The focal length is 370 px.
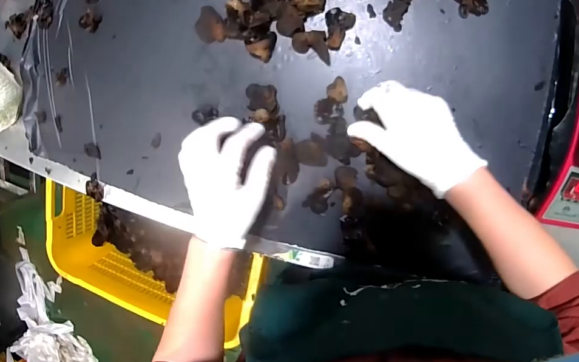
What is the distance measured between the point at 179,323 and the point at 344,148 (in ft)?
0.875

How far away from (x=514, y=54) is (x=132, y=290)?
0.976 metres

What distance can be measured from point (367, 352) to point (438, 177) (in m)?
0.177

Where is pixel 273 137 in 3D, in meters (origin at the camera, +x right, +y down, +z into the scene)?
(-0.018, -0.050, 0.427)

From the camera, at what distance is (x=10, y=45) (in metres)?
0.503

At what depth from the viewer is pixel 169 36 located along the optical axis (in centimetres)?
43.3

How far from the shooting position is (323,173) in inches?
16.97

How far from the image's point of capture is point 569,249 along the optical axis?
0.401 meters

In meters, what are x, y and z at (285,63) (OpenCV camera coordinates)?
(-0.006, -0.135, 0.416)

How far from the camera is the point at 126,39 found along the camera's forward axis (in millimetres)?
448

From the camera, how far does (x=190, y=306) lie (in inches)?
14.40

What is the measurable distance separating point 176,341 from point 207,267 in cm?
9.1

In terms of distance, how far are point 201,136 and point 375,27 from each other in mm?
229

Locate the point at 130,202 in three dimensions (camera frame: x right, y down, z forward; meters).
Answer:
(-0.225, 0.034, 0.494)

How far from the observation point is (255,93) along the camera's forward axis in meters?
0.415

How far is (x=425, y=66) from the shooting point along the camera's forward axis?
1.277 feet

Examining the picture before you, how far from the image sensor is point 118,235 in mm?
986

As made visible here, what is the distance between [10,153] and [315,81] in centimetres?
55.4

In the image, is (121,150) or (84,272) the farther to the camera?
(84,272)
